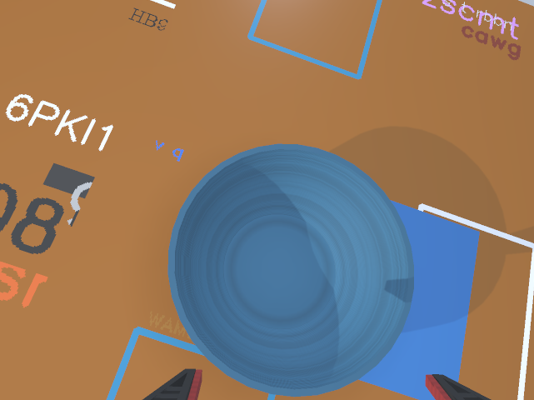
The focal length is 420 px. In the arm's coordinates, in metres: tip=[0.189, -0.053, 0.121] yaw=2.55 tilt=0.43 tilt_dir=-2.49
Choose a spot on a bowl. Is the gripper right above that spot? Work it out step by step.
Bowl: pixel (291, 270)
Where the gripper would land: (279, 363)
Error right in the image ≈ 0.011 m
Error up in the image ≈ 0.047 m
Image right, in the arm's axes = (cos(yaw), sin(yaw)) = (cos(2.55), sin(2.55)) = (-0.830, 0.558)
Image up, in the arm's axes = (-sin(yaw), cos(yaw)) = (-0.558, -0.830)
Move = error right × image right + error up × image up = 0.011 × (-0.830, 0.558) + 0.047 × (-0.558, -0.830) = (-0.035, -0.033) m
Goal = tip + move = (0.189, -0.053) + (-0.035, -0.033) = (0.154, -0.086) m
Length of the move = √((-0.035)² + (-0.033)²) = 0.048 m
Lined up (within 0.02 m)? 0.048 ≥ 0.02, so no
